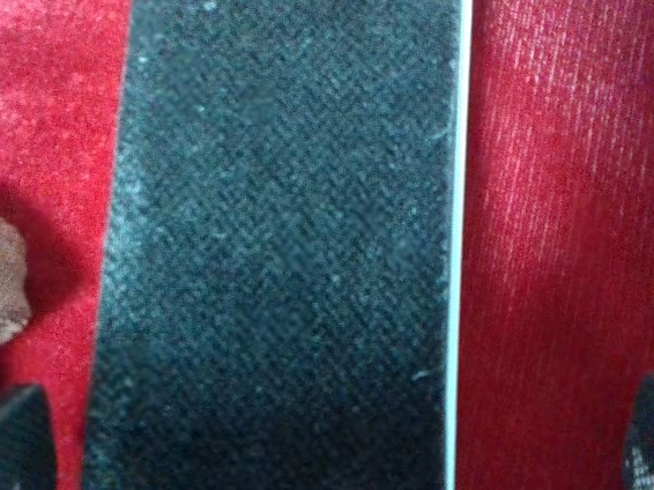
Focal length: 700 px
<question>Distance of point [520, 98] relative to point [172, 97]?
1. 57.3 centimetres
2. 28.3 centimetres
3. 6.9 centimetres
4. 14.0 centimetres</question>
<answer>3</answer>
<question>distance from camera to point [333, 292]?
1. 5.7 centimetres
2. 12.4 centimetres
3. 58.1 centimetres
4. 26.9 centimetres</question>
<answer>2</answer>
<question>What distance separates point [520, 98] from the camera?
1. 14.4 centimetres
2. 7.1 centimetres
3. 3.5 centimetres
4. 29.4 centimetres</question>
<answer>1</answer>
<question>What is the distance between the camera and point [172, 97]?
1. 22.3 centimetres
2. 13.5 centimetres</question>
<answer>2</answer>
<question>Compute the depth of point [312, 435] in camera coordinates.
1. 11.8 centimetres
2. 24.5 centimetres</question>
<answer>1</answer>
<question>How far is point [15, 71] located from point [21, 344]?
1. 6.0 centimetres
2. 10.7 centimetres</question>
<answer>1</answer>
<question>what depth is point [21, 344] at
1. 13.6 centimetres
2. 8.1 centimetres</question>
<answer>1</answer>
<question>Please report the distance between the lens and point [15, 71].
1. 15.3 centimetres
2. 70.8 centimetres
3. 32.9 centimetres
4. 152.1 centimetres</question>
<answer>1</answer>
